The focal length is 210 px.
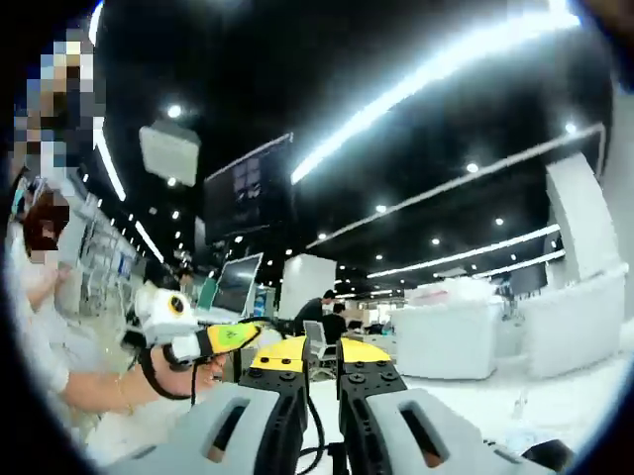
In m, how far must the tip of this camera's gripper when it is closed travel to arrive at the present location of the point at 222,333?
0.120

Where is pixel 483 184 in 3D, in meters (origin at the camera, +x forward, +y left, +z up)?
(2.590, -2.482, 0.848)

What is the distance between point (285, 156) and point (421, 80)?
1.341m

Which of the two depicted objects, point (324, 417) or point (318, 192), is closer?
point (324, 417)

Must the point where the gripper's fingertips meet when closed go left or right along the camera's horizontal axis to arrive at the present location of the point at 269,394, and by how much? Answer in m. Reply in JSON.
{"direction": "left", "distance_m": 0.028}

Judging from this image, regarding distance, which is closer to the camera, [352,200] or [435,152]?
[435,152]

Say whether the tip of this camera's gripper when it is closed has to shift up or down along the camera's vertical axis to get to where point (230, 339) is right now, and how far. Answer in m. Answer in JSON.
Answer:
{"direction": "down", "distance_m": 0.039}

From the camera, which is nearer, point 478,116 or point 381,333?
point 478,116

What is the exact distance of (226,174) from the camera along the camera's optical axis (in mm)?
894

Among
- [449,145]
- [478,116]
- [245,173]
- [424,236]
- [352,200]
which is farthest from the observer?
[424,236]

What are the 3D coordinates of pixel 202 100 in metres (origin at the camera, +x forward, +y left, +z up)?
(1.708, 1.454, 1.591)

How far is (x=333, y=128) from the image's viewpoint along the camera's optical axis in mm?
2196

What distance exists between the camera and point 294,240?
5.235m

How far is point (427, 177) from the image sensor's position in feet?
9.099

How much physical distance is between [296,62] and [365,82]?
682 millimetres

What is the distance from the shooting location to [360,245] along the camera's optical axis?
5150 millimetres

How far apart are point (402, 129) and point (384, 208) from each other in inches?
57.88

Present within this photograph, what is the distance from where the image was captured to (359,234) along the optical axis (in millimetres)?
4608

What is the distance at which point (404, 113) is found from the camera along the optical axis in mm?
1882

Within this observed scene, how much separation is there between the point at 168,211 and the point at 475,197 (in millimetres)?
6328

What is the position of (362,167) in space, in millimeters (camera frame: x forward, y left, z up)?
(2822, -478, 988)

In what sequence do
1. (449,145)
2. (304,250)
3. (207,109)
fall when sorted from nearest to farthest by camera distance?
(207,109)
(449,145)
(304,250)

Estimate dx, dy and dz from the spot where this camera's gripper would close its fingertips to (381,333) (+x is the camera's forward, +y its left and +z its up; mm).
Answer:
(2954, -862, -1517)

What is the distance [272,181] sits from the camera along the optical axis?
2.452ft

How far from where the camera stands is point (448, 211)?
3409mm

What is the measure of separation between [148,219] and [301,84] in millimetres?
5345

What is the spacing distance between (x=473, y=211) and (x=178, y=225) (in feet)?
21.869
